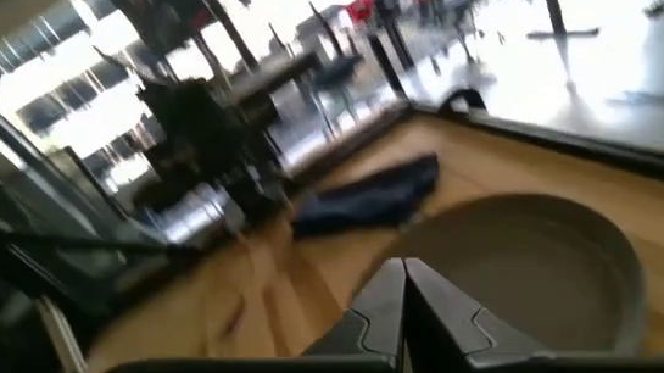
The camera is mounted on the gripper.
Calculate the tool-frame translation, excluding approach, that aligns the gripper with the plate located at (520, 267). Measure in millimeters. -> 133 mm to the right, 126 mm down
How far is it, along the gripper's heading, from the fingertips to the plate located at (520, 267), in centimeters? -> 23.1 cm
